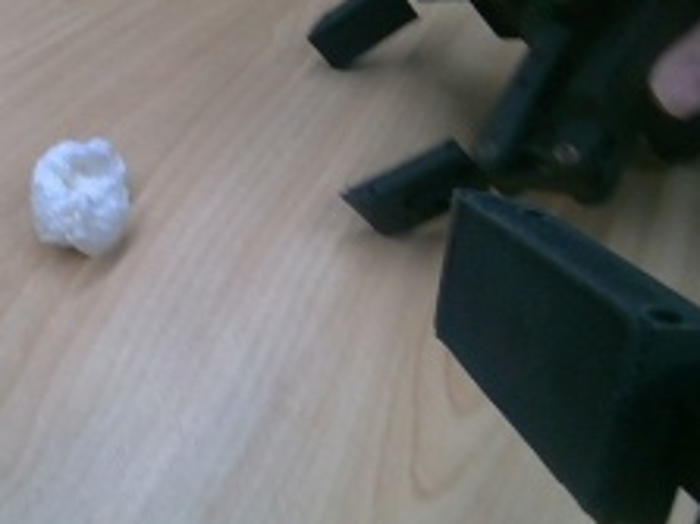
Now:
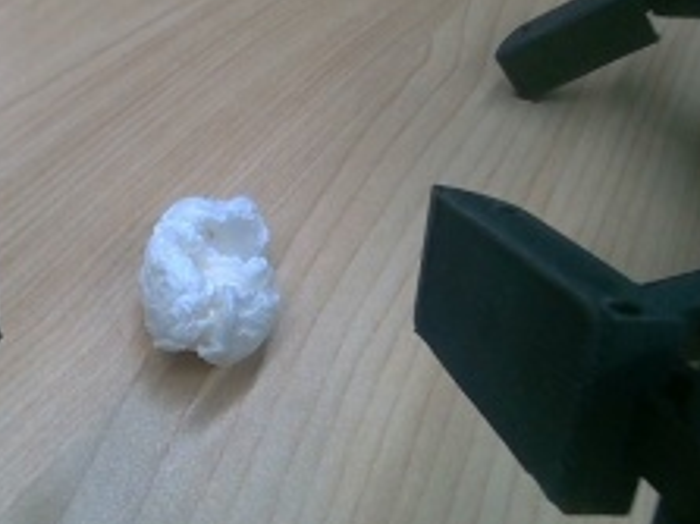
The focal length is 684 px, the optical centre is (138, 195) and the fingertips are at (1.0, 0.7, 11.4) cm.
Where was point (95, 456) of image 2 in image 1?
[1, 321]
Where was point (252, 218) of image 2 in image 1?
[107, 152]
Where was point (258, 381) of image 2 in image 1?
[120, 265]
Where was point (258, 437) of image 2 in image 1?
[118, 297]
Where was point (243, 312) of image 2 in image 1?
[96, 211]
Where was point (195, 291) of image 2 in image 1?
[63, 199]
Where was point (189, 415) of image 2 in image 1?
[70, 288]
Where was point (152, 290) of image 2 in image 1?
[35, 201]
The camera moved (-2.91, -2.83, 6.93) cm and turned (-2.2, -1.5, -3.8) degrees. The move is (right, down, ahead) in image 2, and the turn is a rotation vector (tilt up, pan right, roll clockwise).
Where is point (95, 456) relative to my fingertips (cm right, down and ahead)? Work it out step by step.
Match in image 1: (1, 321)
Lens distortion: small
With the camera's turn undone = (1, 321) rotated by (2.2, 1.5, 3.8) degrees = (13, 285)
Shift in y = 285 - 456 = -171 px
Pixels from centre = 285 - 195 = 90 px
Depth = (focal length * move down - pixels from centre * move ahead) / shift = (684 * (-2.83) - 90 * 6.93) / (-171) = (-1935.72 - 623.7) / (-171) = -2559.42 / (-171) = 15.0 cm
Right of the camera = (x - centre x) * depth / focal length = (95 - 138) * 15.0 / 684 = -0.9 cm
Down from the camera = (y - centre y) * depth / focal length = (456 - 195) * 15.0 / 684 = 5.7 cm
Offset = (right, down, depth) - fingertips = (-0.9, 5.7, 15.0) - (1.0, 0.7, 11.4) = (-1.9, 5.0, 3.6) cm
Would closing now pinch that exact spot? no
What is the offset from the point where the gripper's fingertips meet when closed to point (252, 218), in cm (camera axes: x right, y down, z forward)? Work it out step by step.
Match in image 1: (107, 152)
Lens distortion: small
With the camera's turn undone = (107, 152) rotated by (2.2, 1.5, 3.8) degrees = (129, 124)
Shift in x = 129 - 252 = -123 px
Pixels from centre = 129 - 138 = -9 px
Depth = (focal length * move right - pixels from centre * move ahead) / shift = (684 * (-2.91) - (-9) * 6.93) / (-123) = (-1990.44 - (-62.37)) / (-123) = -1928.07 / (-123) = 15.7 cm
Right of the camera = (x - centre x) * depth / focal length = (252 - 138) * 15.7 / 684 = 2.6 cm
Down from the camera = (y - centre y) * depth / focal length = (218 - 195) * 15.7 / 684 = 0.5 cm
Offset = (right, down, depth) - fingertips = (2.6, 0.5, 15.7) - (1.0, 0.7, 11.4) = (1.6, -0.2, 4.3) cm
Would closing now pinch that exact spot? no
